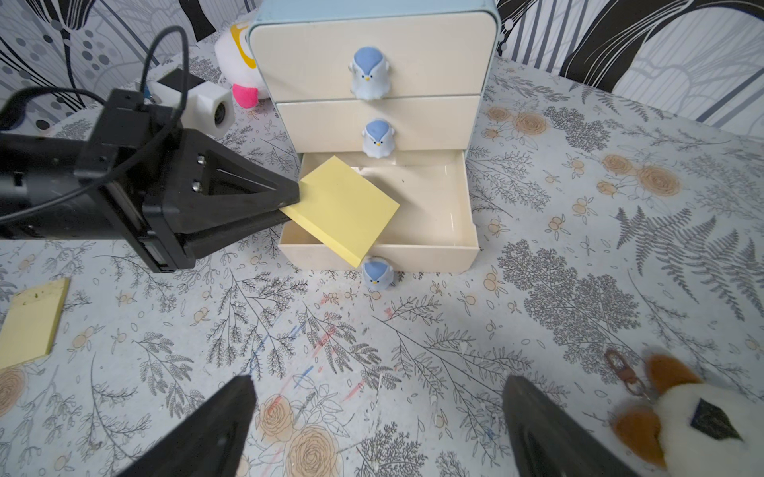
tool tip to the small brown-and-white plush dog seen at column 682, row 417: 22.3 cm.
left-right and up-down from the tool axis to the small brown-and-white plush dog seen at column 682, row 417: Right 19.9 cm, down 8.9 cm.
